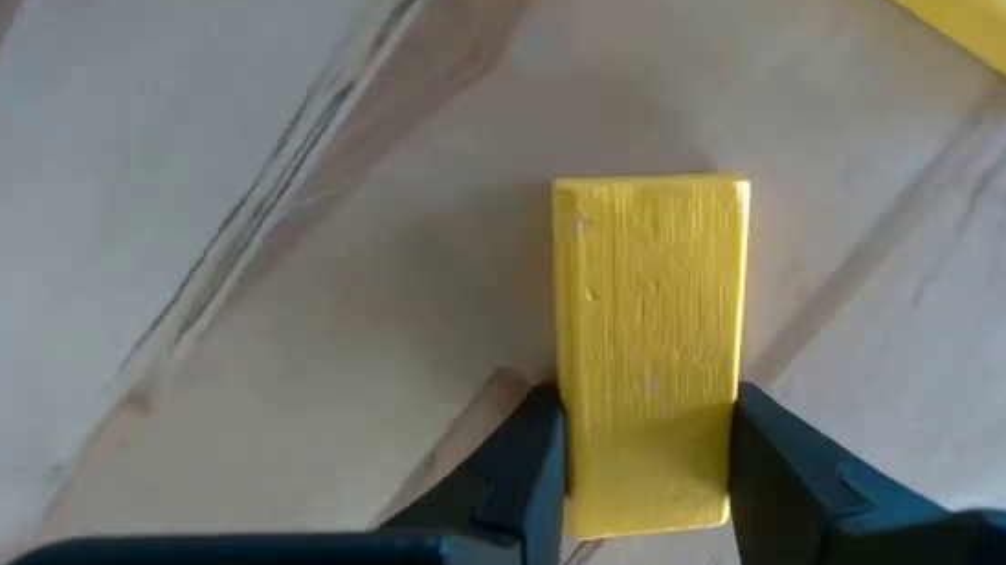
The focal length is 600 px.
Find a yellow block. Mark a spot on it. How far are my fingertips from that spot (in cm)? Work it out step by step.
Where the fingertips would meet: at (640, 411), depth ≈ 10.9 cm
Yellow block: at (650, 353), depth ≈ 9.3 cm
Ahead = object depth - fingertip depth = 9.3 - 10.9 = -1.6 cm
Right of the fingertips ≈ 0.0 cm
Down from the fingertips ≈ -1.2 cm
Distance = √(ahead² + right² + down²) = √((-1.6)² + 0.0² + (-1.2)²) = 2.0 cm
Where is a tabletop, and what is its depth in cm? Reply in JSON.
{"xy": [206, 254], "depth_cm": 9.4}
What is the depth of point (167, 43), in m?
0.084
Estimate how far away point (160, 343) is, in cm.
9.7
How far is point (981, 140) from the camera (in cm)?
10.0
